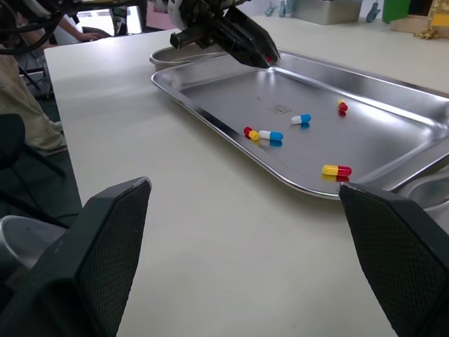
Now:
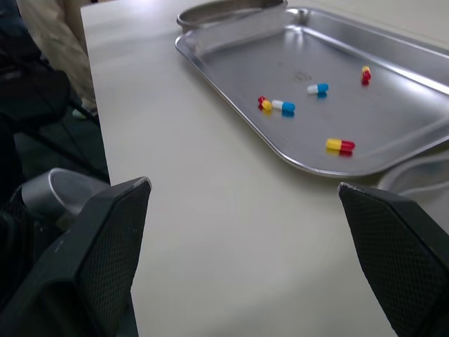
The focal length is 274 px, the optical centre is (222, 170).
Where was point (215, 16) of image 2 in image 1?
[187, 57]
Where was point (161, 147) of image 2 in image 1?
hidden
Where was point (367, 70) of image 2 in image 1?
[342, 102]
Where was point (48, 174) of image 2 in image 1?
[0, 222]
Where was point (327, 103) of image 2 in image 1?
[313, 132]
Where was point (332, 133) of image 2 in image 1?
[326, 160]
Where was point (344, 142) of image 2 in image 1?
[340, 168]
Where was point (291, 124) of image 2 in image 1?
[282, 152]
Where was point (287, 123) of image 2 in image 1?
[278, 152]
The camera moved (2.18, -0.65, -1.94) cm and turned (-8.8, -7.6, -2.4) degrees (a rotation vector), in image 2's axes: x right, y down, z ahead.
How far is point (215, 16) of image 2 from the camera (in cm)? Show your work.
Match in image 1: (187, 57)
Lens distortion: small
Without the rotation = (187, 57) rotated by (8.8, 7.6, 2.4) degrees = (228, 4)
Parallax in x = 228 - 215 = 13 px
Pixels from centre = 228 - 222 = 6 px
Depth = (focal length * move right - pixels from centre * move ahead) / parallax = (274 * 2.18 - 6 * (-1.94)) / 13 = (597.32 - (-11.64)) / 13 = 608.96 / 13 = 46.8 cm
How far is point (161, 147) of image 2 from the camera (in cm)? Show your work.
Match in image 1: hidden, so can't triangulate
Depth by eye ~ 23.9 cm
